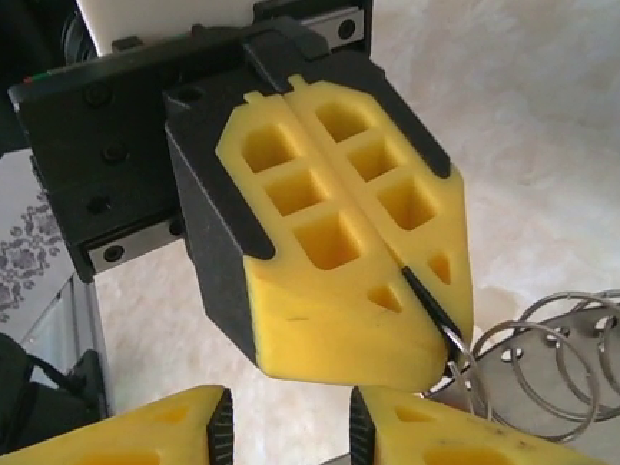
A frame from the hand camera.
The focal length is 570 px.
Operator: depth check: the spot at pixel (458, 36) vs the spot at pixel (142, 195), which is farther
Robot: spot at pixel (458, 36)
Operator: How far away does the spot at pixel (488, 85) sit from the point where this was shot? Measure in m. Just the number.
Robot: 0.382
Operator: Which of the spot at pixel (15, 10) and the spot at pixel (163, 329) is at the greater distance from the camera?
Robot: spot at pixel (163, 329)
Operator: Are the camera and the spot at pixel (374, 285) separated by more than 0.2 metres?
Robot: no
Operator: Find the distance between the spot at pixel (572, 268) and the camera. Measure in m. Just the number.
Robot: 0.276
Operator: How far do you reckon the spot at pixel (15, 10) is from the spot at pixel (374, 285)? Measure in m. Just the number.
Robot: 0.155
